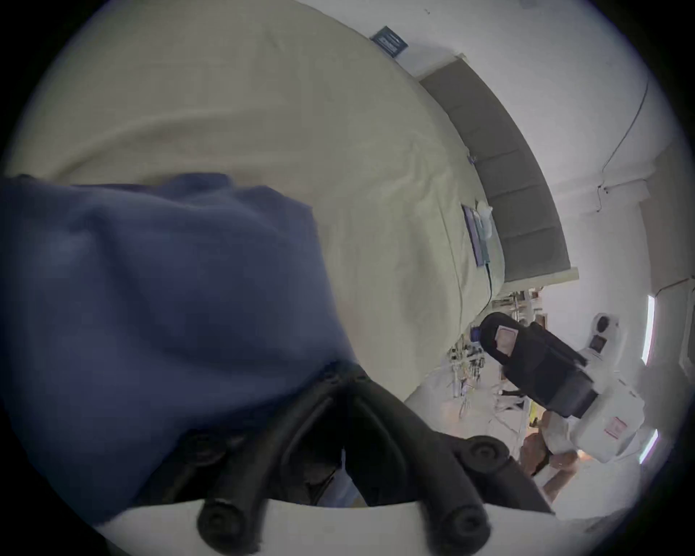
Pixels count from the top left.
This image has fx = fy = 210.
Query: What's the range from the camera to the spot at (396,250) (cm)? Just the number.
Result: 19.1
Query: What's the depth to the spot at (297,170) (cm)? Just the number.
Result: 12.5
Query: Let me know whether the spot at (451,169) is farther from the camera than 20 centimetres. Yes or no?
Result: Yes.
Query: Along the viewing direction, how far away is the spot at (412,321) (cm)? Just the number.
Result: 19.4
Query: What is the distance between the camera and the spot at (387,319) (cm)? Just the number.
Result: 16.8
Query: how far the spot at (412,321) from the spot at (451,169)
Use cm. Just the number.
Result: 45.1
